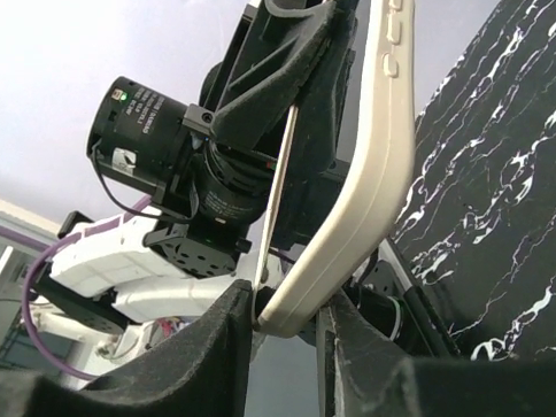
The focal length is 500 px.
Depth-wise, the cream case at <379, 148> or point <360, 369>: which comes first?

Point <360, 369>

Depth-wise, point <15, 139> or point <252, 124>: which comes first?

Point <252, 124>

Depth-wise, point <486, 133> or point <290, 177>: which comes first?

Point <290, 177>

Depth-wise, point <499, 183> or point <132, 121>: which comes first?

Point <132, 121>

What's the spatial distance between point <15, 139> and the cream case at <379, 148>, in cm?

Approx. 72.3 centimeters

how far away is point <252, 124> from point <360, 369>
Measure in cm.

Approx. 15.2 centimeters

